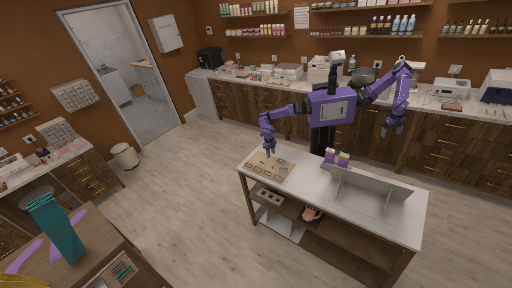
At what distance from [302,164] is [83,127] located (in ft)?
9.686

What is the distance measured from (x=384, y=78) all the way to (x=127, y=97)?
5.532 meters

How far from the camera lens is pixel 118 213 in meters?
2.543

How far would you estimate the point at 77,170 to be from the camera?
2386mm

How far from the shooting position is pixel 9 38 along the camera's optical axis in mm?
2105

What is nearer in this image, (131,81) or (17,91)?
(17,91)

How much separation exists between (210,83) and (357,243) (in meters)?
3.055

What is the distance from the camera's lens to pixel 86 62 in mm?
2669

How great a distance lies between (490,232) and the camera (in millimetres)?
1789

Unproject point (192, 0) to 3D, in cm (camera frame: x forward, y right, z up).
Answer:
(346.7, -105.5, 238.5)

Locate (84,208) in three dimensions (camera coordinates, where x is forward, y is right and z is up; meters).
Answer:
(1.564, -1.286, -0.484)

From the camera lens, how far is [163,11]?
125.88 inches

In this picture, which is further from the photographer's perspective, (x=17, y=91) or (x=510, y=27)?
(x=17, y=91)

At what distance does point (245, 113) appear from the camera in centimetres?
340.6

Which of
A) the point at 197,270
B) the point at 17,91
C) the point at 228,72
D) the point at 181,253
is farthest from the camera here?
the point at 228,72

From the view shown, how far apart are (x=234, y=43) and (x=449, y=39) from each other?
2726 mm

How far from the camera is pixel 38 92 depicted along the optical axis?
7.780 ft

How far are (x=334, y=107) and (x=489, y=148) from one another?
143.6cm

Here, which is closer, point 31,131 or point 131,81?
point 31,131

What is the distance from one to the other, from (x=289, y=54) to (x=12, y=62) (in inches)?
123.82

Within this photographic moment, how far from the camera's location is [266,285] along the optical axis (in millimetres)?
1720

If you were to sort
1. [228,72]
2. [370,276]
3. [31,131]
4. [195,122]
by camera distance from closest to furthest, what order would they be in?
1. [370,276]
2. [31,131]
3. [228,72]
4. [195,122]

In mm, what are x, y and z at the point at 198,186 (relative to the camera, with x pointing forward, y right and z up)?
(2704, -745, -551)
